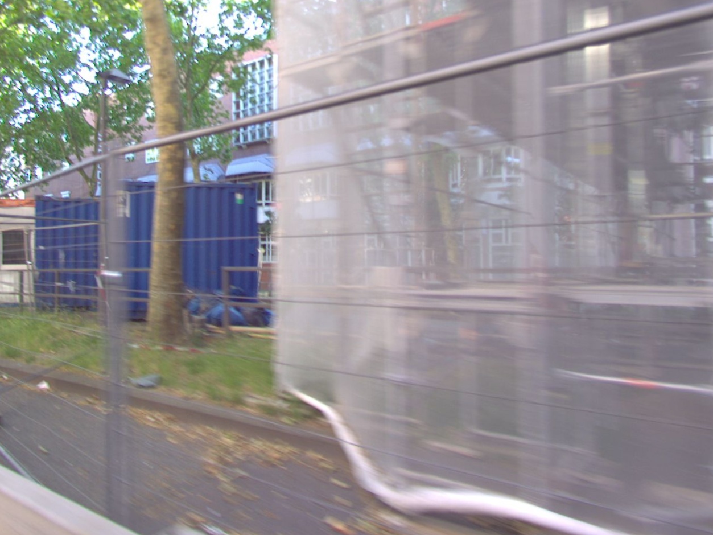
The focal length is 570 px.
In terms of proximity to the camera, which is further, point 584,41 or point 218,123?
point 218,123

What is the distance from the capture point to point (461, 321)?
3.06 m

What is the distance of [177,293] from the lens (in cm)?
783

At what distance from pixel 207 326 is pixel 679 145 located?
7470mm

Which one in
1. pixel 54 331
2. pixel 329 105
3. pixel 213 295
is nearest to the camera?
pixel 329 105

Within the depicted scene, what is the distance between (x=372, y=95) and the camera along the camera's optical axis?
147 cm

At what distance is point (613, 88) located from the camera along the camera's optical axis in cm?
286

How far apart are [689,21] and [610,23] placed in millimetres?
139

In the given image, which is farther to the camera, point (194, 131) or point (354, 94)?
point (194, 131)

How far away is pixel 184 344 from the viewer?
7.86 metres

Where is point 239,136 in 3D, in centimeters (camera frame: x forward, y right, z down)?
(164, -35, -38)

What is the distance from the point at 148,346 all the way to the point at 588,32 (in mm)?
8685

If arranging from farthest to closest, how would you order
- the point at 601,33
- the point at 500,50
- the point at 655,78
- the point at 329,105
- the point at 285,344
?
the point at 285,344, the point at 655,78, the point at 329,105, the point at 500,50, the point at 601,33

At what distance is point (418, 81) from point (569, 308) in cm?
192

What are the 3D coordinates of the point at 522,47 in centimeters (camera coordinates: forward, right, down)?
(120, 33, -43)

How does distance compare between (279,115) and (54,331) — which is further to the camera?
(54,331)

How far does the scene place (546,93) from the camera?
10.9ft

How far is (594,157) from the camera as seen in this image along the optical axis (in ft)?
11.7

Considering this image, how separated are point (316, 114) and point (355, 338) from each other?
34.1 ft

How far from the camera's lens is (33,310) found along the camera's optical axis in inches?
455

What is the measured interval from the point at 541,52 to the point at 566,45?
5 centimetres

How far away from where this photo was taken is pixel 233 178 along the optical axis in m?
1.74

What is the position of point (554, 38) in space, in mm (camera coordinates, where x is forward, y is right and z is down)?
(1191, 388, -444)
